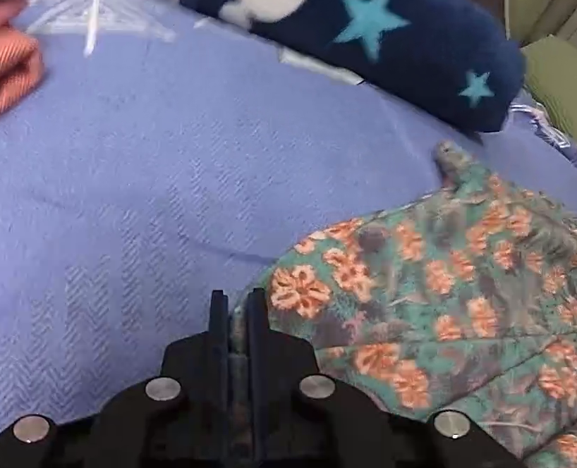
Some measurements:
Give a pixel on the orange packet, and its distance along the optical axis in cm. I don't see the orange packet anywhere in the frame.
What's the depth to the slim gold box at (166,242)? No slim gold box in view, so I can't say.
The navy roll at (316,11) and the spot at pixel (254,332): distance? I'd say 27.0 cm.
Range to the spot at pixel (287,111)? Estimated at 22.1 cm.
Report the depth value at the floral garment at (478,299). 18.7 cm from the camera.
